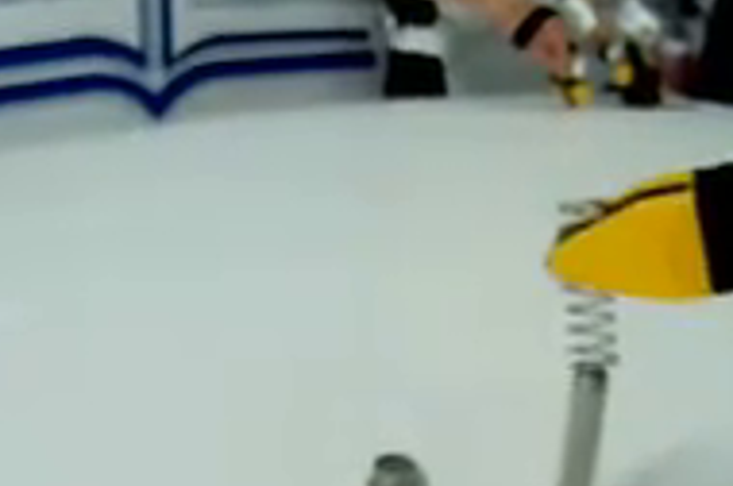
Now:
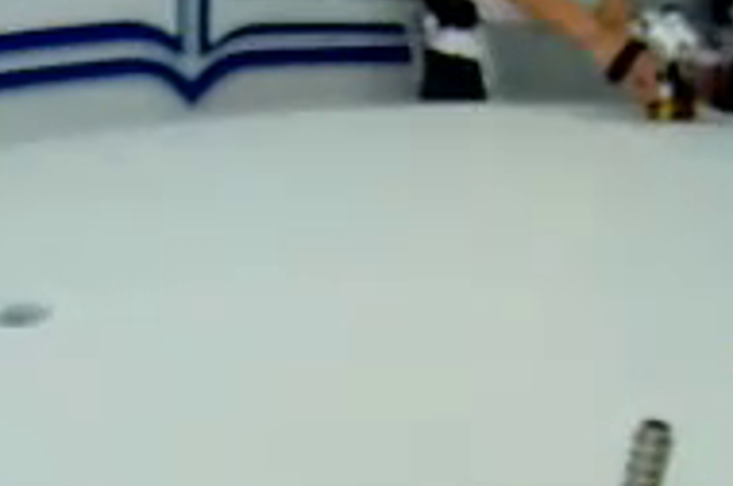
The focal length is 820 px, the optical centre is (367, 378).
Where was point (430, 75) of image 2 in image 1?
[391, 75]
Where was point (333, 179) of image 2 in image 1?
[284, 174]
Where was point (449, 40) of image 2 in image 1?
[408, 38]
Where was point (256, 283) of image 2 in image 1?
[195, 274]
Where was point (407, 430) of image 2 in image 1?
[339, 408]
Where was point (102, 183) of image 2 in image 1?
[51, 189]
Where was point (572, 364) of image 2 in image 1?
[520, 338]
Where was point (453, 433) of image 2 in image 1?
[388, 410]
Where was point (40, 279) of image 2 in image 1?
out of view
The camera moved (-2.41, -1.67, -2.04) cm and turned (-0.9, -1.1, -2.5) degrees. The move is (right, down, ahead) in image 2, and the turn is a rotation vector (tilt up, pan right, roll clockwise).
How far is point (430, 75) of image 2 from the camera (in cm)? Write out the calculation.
Same point in image 1: (391, 75)
Lens distortion: too large to triangulate
Estimated depth ≈ 157.7 cm
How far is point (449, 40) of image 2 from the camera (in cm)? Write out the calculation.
Same point in image 1: (408, 38)
Lens distortion: too large to triangulate
Estimated depth ≈ 149.6 cm
